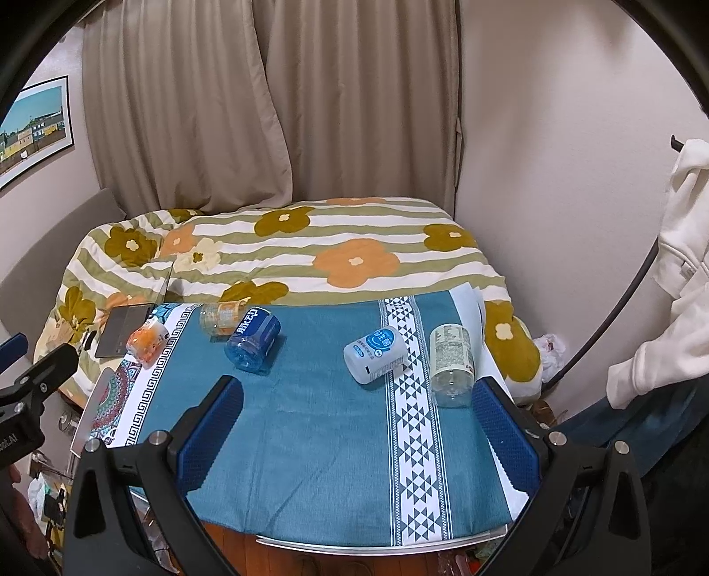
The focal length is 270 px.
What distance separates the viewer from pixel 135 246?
1.01 metres

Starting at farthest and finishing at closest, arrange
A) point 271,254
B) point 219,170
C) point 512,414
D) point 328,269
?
point 219,170, point 271,254, point 328,269, point 512,414

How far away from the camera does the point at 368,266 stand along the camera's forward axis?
0.91m

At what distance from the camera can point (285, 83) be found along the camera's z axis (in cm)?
95.4

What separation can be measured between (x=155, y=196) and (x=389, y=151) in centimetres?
141.1

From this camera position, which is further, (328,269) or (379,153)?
(379,153)

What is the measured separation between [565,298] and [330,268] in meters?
0.77

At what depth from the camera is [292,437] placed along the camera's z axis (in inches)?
12.58

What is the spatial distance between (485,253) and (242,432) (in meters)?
1.18

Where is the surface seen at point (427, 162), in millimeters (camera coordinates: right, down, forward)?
(402, -770, 1330)

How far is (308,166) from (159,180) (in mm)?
906

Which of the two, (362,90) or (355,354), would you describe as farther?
(362,90)

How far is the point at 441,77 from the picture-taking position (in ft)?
3.25

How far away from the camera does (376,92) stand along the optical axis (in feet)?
3.51

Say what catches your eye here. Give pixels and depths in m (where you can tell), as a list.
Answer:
- white cup [375, 353]: 0.353 m
- clear cup [451, 363]

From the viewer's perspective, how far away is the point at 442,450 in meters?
0.30

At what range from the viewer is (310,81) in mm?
991

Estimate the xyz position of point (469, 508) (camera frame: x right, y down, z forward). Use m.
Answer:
(0.135, 0.243, 0.231)
